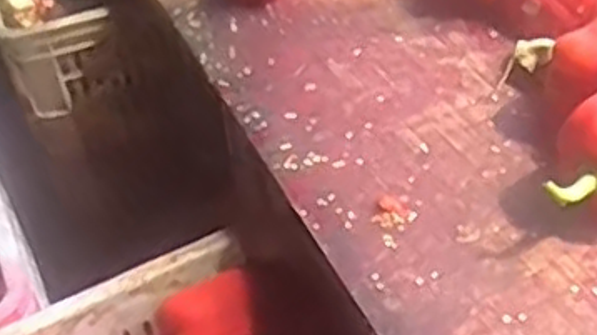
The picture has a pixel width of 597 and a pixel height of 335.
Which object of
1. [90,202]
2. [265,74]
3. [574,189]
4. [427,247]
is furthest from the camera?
[90,202]

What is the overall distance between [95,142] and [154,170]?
0.327ft

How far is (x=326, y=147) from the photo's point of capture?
754 millimetres

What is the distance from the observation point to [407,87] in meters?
0.802

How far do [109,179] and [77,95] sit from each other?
14.7 centimetres

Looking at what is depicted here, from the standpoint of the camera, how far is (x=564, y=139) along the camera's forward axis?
0.631 meters

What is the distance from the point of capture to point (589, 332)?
1.890 ft

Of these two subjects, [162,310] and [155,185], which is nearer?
[162,310]

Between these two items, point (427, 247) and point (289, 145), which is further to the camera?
point (289, 145)

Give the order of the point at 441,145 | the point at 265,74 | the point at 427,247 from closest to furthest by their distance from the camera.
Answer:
the point at 427,247, the point at 441,145, the point at 265,74

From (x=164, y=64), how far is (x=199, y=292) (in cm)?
52.5

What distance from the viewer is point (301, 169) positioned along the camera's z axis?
73.7 centimetres

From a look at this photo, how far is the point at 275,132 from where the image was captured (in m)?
0.772

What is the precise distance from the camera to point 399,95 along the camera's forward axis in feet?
2.608

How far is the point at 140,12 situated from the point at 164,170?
0.276m

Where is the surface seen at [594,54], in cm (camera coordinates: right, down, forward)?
(21.0, -8.0, 68.1)

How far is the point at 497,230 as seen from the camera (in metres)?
0.657

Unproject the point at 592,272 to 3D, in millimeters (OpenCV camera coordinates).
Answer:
(187, 67, 612)

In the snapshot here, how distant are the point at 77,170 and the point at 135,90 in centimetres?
15.1

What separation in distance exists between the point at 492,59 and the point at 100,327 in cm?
38.2

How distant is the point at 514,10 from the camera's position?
32.49 inches

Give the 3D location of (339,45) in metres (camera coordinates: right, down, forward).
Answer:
(0.036, -0.108, 0.867)

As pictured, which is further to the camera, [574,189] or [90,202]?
[90,202]
